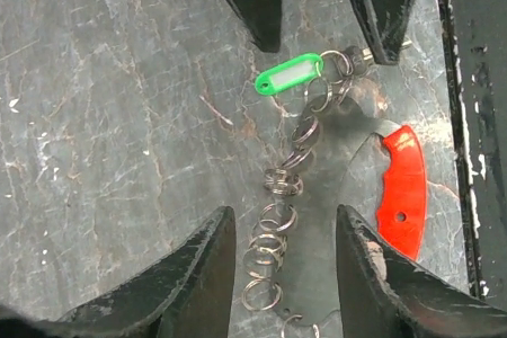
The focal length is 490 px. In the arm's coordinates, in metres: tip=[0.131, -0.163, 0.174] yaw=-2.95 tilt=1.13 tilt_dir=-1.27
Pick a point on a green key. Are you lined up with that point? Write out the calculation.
Green key: at (301, 70)
Spot straight below the gripper: (349, 245)
Offset right in the image ≈ -0.026 m
Offset up in the image ≈ 0.117 m
Image right, in the arm's axes = (cos(yaw), sin(yaw)) = (cos(-2.95), sin(-2.95)) = (-0.982, -0.190)
Image up, in the arm's axes = (-sin(yaw), cos(yaw)) = (0.190, -0.982)
Move = offset right × image right + offset up × image up = -0.026 × (-0.982, -0.190) + 0.117 × (0.190, -0.982) = (0.048, -0.110) m
Goal = tip + move = (0.131, -0.163) + (0.048, -0.110) = (0.179, -0.273) m
Length of the move = √(0.048² + (-0.110)²) = 0.120 m
Lined up (within 0.02 m)? 0.120 ≥ 0.02, so no
